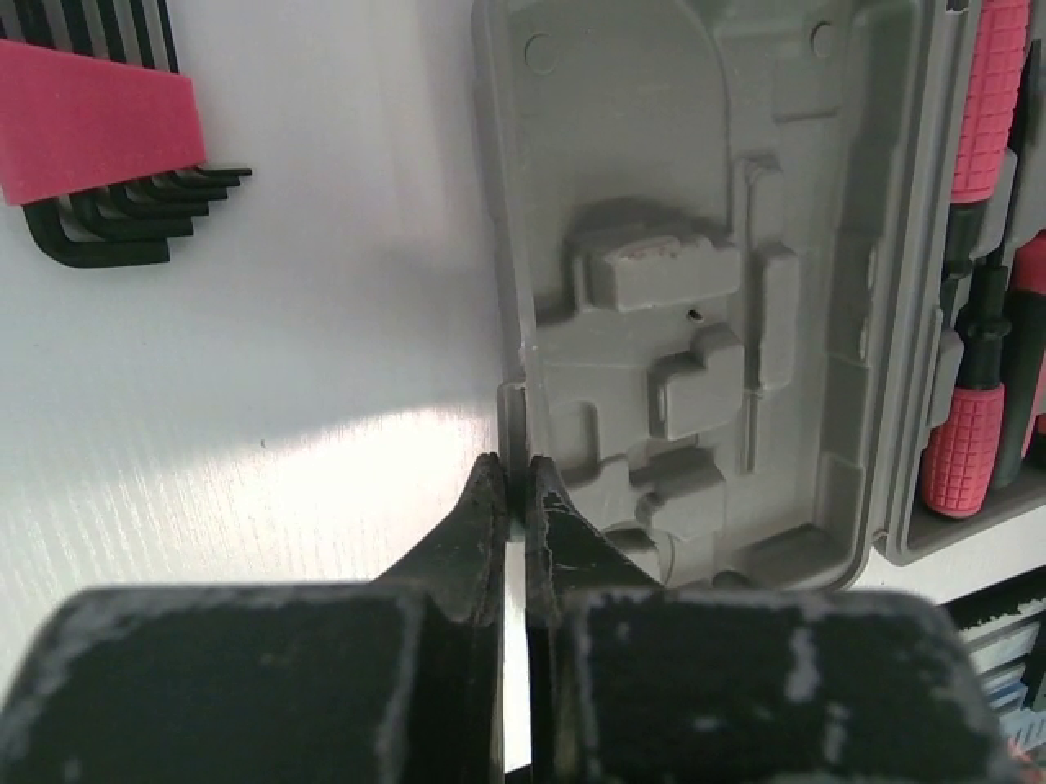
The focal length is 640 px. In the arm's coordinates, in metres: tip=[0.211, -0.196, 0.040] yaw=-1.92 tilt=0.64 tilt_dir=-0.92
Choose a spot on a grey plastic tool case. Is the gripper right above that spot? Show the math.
Grey plastic tool case: at (721, 172)
Where the gripper would land: (477, 424)
Gap right in the picture ≈ 0.070 m
Gap up in the picture ≈ 0.066 m
Picture right, in the arm's axes = (cos(yaw), sin(yaw)) = (cos(-1.92), sin(-1.92)) = (-0.342, -0.940)
Picture up, in the arm's axes = (-sin(yaw), cos(yaw)) = (0.940, -0.342)
Move = gap right · picture right + gap up · picture up = 0.070 · (-0.342, -0.940) + 0.066 · (0.940, -0.342) = (0.038, -0.088) m
New position = tip + move = (0.211, -0.196) + (0.038, -0.088) = (0.249, -0.284) m
Length of the move = √(0.038² + (-0.088)²) = 0.096 m
Lined up (within 0.02 m)? 0.096 ≥ 0.02, so no
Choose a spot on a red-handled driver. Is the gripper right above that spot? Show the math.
Red-handled driver: at (965, 213)
Where the gripper would land: (477, 424)
Gap right in the picture ≈ 0.148 m
Gap up in the picture ≈ 0.054 m
Picture right, in the arm's axes = (cos(yaw), sin(yaw)) = (cos(-1.92), sin(-1.92)) = (-0.342, -0.940)
Picture up, in the arm's axes = (-sin(yaw), cos(yaw)) = (0.940, -0.342)
Move = gap right · picture right + gap up · picture up = 0.148 · (-0.342, -0.940) + 0.054 · (0.940, -0.342) = (0.000, -0.158) m
New position = tip + move = (0.211, -0.196) + (0.000, -0.158) = (0.211, -0.354) m
Length of the move = √(0.000² + (-0.158)²) = 0.158 m
Lined up (within 0.02 m)? 0.158 ≥ 0.02, so no
